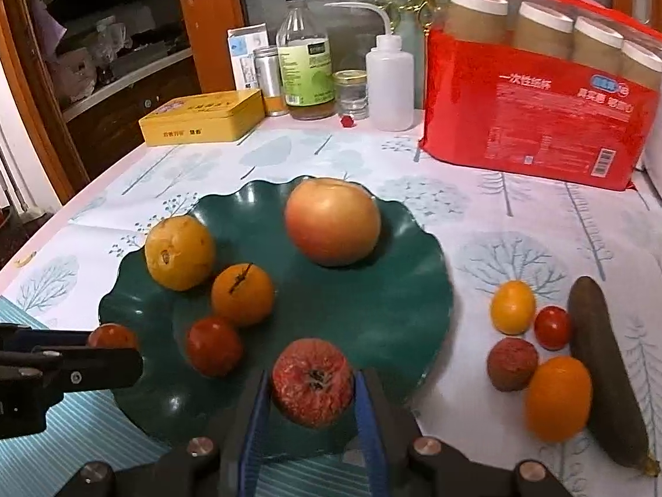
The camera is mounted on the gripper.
<question>Suppose someone stood far beyond both objects, looking straight back toward the camera. Which would be farther from them, the dark cucumber or the red pack?</question>
<answer>the dark cucumber</answer>
<question>A robot reported the brown-red fruit near 511,364 as the less distant object compared with the wrinkled red fruit near 312,381. Was that report accurate?</question>
<answer>no</answer>
<question>If a robot told to pick up whichever of the wrinkled red fruit near 312,381 or the dark cucumber is on the left grabbed the wrong one, which did it grab?</question>
<answer>the dark cucumber</answer>
<question>Towing the dark cucumber and the red pack away from the lens together, is the red pack the trailing one?</question>
<answer>no</answer>
<question>Of the statements the brown-red fruit near 511,364 is nearer or the wrinkled red fruit near 312,381 is nearer, regarding closeness to the lens, which one holds?</question>
<answer>the wrinkled red fruit is nearer</answer>
<question>To bring the pink apple toward the yellow tomato near 513,305, should the gripper drag it rightward in the image?</question>
<answer>yes</answer>
